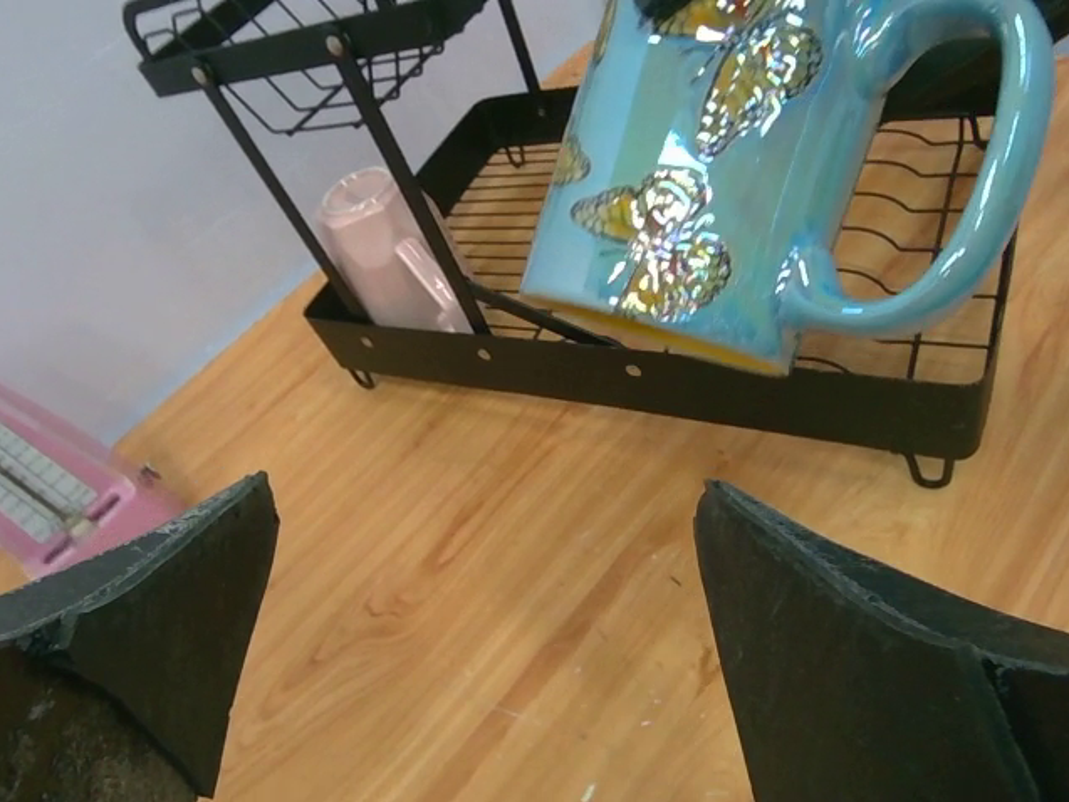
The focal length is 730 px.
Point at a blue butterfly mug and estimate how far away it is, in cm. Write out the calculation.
Location: (729, 101)
Edges: (549, 187), (1029, 187)
Size in the image = 1029 - 549 = 480 px
True size ≈ 11.1 cm
Depth = focal length · true size / size in the image = 730 · 11.1 / 480 = 16.9 cm
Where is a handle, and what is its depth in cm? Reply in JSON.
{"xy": [818, 301], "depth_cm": 17.6}
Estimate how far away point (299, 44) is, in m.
0.31
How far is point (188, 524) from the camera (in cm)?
11.3
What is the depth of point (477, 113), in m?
0.63
